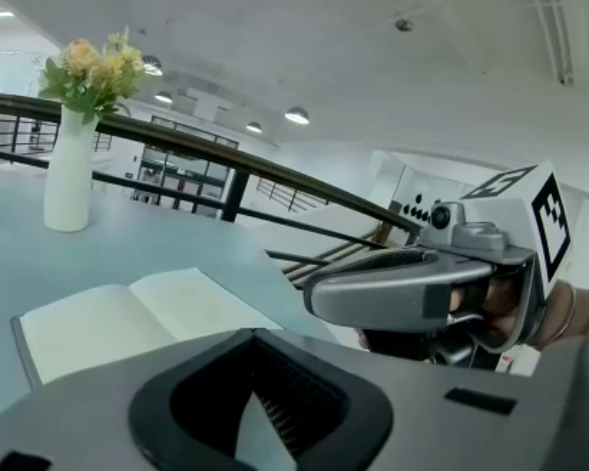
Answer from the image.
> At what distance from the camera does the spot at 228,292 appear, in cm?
36.9 cm.
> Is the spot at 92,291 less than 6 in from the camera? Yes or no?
No.
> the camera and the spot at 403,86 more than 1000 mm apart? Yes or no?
Yes.
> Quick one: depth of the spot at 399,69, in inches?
97.8 in.
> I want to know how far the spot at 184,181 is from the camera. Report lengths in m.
5.214 m.
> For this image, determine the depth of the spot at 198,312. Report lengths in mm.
287 mm.
